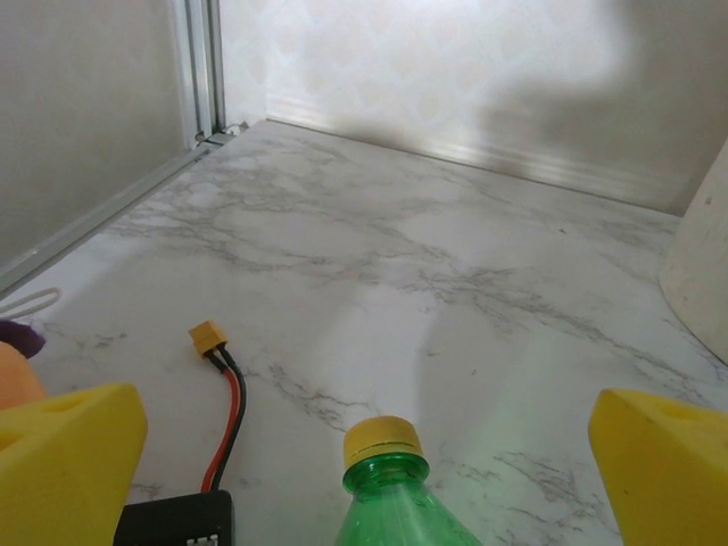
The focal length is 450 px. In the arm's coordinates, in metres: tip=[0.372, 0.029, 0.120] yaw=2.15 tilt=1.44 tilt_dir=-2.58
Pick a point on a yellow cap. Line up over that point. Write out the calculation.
Yellow cap: at (382, 438)
Going straight down, the gripper lands: below the image
Gap right in the image ≈ 0.015 m
Gap up in the image ≈ 0.036 m
Image right, in the arm's axes = (cos(yaw), sin(yaw)) = (cos(2.15), sin(2.15)) = (-0.547, 0.837)
Image up, in the arm's axes = (-sin(yaw), cos(yaw)) = (-0.837, -0.547)
Move = gap right · image right + gap up · image up = 0.015 · (-0.547, 0.837) + 0.036 · (-0.837, -0.547) = (-0.038, -0.007) m
Goal = tip + move = (0.372, 0.029) + (-0.038, -0.007) = (0.334, 0.022) m
Length of the move = √((-0.038)² + (-0.007)²) = 0.039 m
Lined up before moving (within 0.02 m)? 0.039 ≥ 0.02, so no
